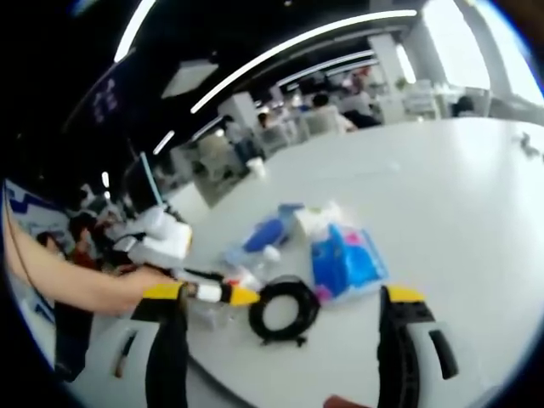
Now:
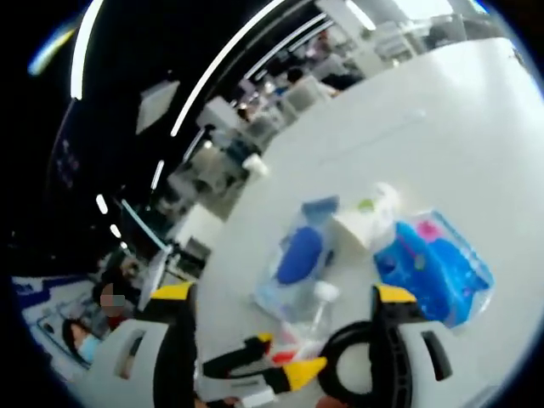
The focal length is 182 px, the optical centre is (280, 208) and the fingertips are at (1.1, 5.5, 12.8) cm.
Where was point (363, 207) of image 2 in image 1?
[312, 211]
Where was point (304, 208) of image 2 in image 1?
[280, 207]
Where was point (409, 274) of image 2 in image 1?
[328, 260]
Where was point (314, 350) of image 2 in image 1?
[252, 284]
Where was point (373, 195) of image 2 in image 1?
[324, 206]
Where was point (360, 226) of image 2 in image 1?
[307, 222]
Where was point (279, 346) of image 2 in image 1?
[231, 275]
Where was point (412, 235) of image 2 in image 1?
[338, 236]
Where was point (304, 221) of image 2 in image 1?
[276, 215]
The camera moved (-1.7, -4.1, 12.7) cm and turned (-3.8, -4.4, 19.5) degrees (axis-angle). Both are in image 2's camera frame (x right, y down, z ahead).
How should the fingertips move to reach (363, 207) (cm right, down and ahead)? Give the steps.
In image 1: (312, 211)
Lens distortion: too large to triangulate
Depth by eye ≈ 19.6 cm
Right of the camera ≈ 9.6 cm
Down from the camera ≈ 0.0 cm
Offset = (right, down, depth) - fingertips = (9.6, 0.0, 19.6) - (1.1, 5.5, 12.8) = (8.5, -5.5, 6.8) cm
Would the fingertips close on that exact spot? no
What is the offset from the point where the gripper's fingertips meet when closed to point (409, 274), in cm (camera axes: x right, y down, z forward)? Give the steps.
In image 1: (328, 260)
Lens distortion: too large to triangulate
Depth by eye ≈ 14.8 cm
Right of the camera ≈ 13.7 cm
Down from the camera ≈ 7.1 cm
Offset = (right, down, depth) - fingertips = (13.7, 7.1, 14.8) - (1.1, 5.5, 12.8) = (12.6, 1.6, 2.0) cm
Would the fingertips close on that exact spot? no
